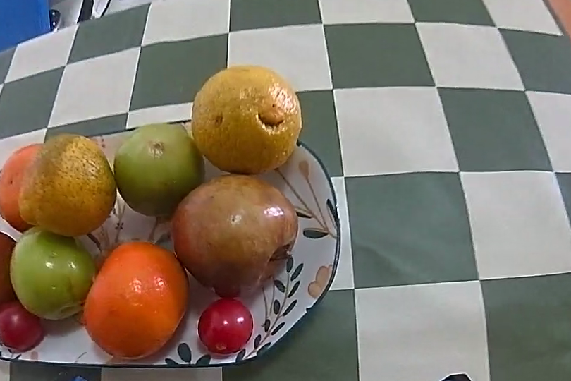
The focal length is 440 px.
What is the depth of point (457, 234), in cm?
25.3
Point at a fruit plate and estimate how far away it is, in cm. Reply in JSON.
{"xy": [285, 300], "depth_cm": 23.9}
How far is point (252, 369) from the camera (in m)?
0.245
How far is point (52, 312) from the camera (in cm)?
23.2
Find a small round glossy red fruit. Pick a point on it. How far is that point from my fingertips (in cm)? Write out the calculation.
Where the fingertips would meet: pixel (264, 375), depth ≈ 12.9 cm
Small round glossy red fruit: pixel (227, 322), depth ≈ 21.6 cm
Ahead = object depth - fingertip depth = 21.6 - 12.9 = 8.7 cm
Right of the fingertips ≈ -1.8 cm
Down from the fingertips ≈ -0.3 cm
Straight-line distance = √(ahead² + right² + down²) = √(8.7² + (-1.8)² + (-0.3)²) = 8.9 cm
